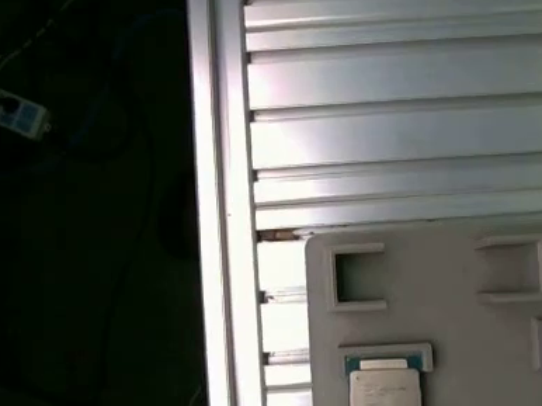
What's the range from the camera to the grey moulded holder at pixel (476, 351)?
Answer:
Around 13.1 inches.
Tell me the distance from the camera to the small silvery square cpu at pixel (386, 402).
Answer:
The depth is 12.7 inches.
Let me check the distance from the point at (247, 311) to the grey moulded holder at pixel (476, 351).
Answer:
About 5.9 inches, straight-line.
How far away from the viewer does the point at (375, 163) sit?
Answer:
Its depth is about 14.4 inches.
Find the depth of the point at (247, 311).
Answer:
The point at (247, 311) sits about 14.2 inches away.
